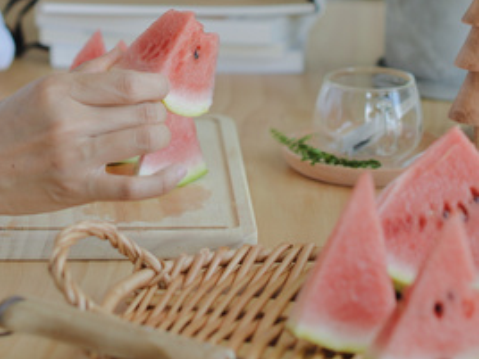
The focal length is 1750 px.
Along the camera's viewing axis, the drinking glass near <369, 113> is 126.9 cm out.
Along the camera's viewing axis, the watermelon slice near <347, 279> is 99.0 cm out.
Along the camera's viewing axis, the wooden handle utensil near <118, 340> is 95.7 cm out.
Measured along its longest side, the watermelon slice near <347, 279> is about 10.1 cm.
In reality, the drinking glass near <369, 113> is 7.7 cm wide.
